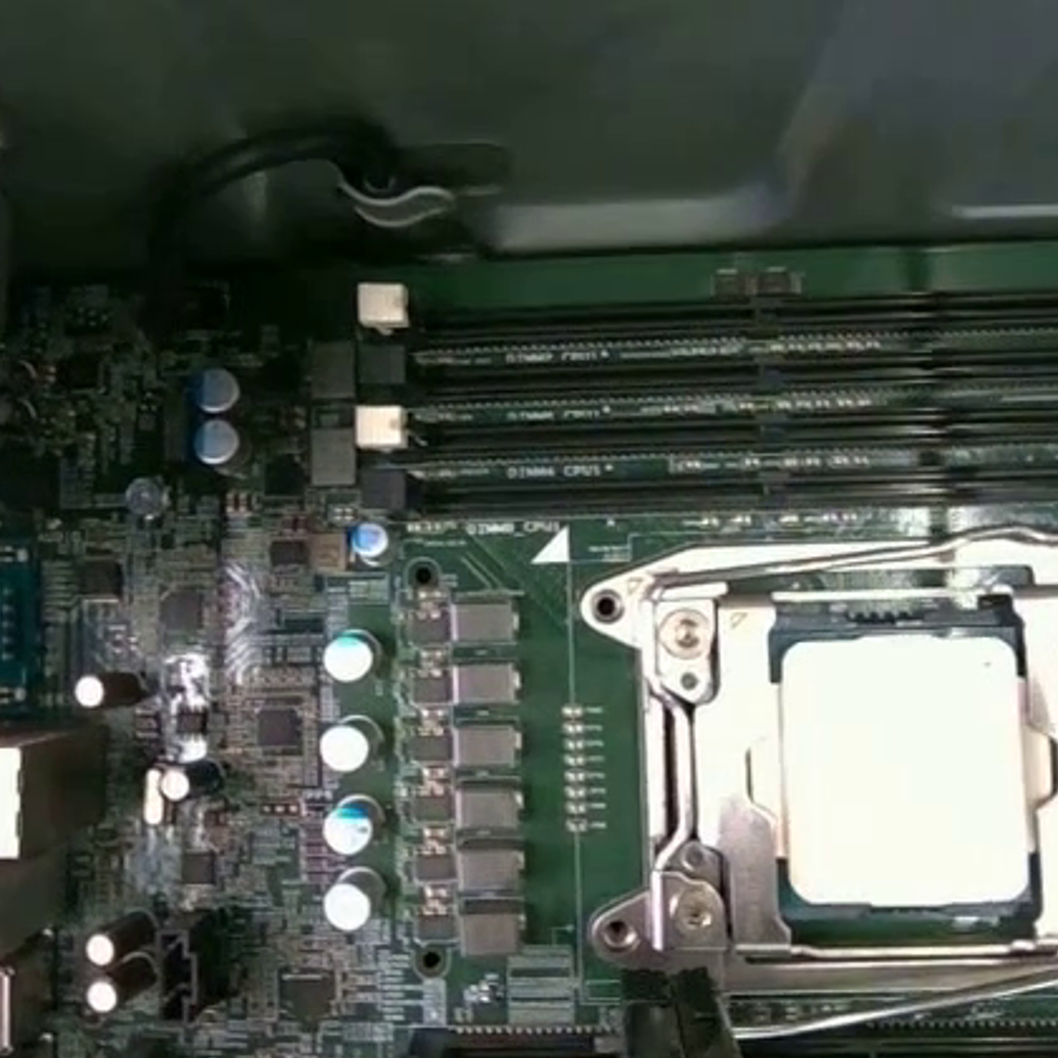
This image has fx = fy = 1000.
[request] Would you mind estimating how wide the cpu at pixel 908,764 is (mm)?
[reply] Looks like 39 millimetres.
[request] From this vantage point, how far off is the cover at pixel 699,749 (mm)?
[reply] 166 millimetres, roughly.
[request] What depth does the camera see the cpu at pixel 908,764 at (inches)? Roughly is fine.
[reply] 6 inches, roughly.
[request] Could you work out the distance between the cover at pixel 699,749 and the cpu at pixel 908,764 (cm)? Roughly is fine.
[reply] Looks like 3 centimetres.
